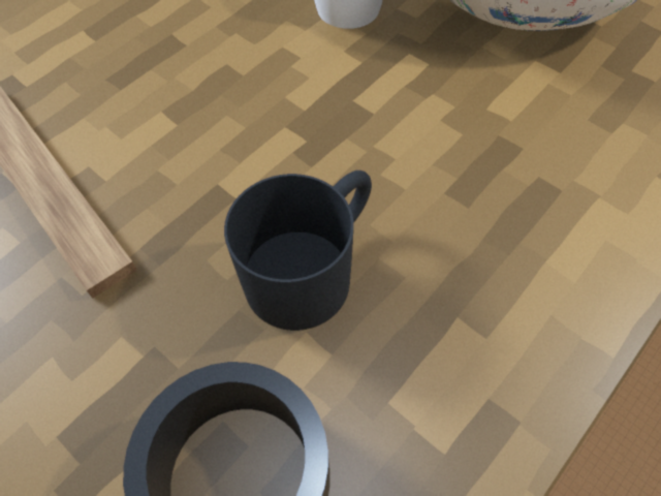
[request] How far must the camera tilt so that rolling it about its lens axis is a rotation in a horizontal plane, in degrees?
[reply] 32
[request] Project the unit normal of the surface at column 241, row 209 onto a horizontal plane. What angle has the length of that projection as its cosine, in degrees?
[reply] 1
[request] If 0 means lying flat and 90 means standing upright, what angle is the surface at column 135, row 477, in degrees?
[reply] 0
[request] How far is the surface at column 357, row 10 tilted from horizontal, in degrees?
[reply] 80
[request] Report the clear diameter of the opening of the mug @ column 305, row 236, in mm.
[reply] 69
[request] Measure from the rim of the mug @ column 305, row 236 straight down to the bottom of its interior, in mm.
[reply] 58
